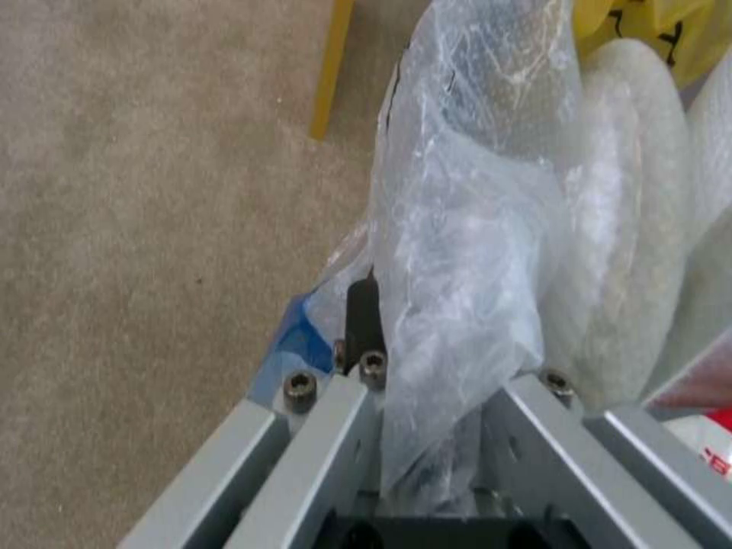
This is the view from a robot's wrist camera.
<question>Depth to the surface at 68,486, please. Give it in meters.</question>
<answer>0.325 meters, roughly.</answer>
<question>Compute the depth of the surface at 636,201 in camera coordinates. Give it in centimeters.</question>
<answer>I'd estimate 11.8 centimeters.</answer>
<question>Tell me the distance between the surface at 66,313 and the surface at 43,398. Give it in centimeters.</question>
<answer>Around 6.9 centimeters.</answer>
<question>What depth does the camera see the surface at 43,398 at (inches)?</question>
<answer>It's about 13.6 inches away.</answer>
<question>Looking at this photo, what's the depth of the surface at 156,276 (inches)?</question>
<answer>I'd estimate 16.9 inches.</answer>
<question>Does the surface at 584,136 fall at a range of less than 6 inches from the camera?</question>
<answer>Yes.</answer>
